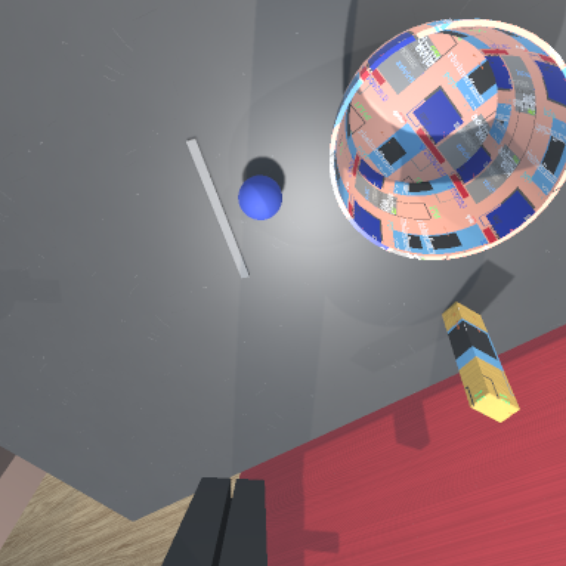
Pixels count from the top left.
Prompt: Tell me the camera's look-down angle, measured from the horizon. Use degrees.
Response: 55 deg.

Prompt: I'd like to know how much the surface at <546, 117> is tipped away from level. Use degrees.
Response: 86 deg.

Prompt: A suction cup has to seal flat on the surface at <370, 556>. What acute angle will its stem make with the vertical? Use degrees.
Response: 90 deg.

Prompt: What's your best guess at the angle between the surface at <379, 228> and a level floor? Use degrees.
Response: 88 deg.

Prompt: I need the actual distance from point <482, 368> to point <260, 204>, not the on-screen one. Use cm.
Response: 23.9 centimetres.

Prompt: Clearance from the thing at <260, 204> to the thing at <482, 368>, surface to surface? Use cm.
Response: 21.1 centimetres.

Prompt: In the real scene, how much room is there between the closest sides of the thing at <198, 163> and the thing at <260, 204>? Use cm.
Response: 2.7 centimetres.

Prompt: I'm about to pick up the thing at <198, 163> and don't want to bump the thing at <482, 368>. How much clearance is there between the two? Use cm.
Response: 21.0 centimetres.

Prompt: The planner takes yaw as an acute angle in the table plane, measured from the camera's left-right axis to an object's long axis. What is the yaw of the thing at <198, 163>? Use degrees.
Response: 74 deg.

